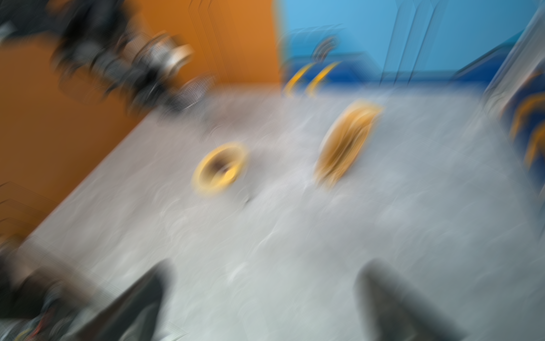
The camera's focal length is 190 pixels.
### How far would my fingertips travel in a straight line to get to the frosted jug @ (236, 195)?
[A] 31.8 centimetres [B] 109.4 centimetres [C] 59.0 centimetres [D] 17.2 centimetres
A

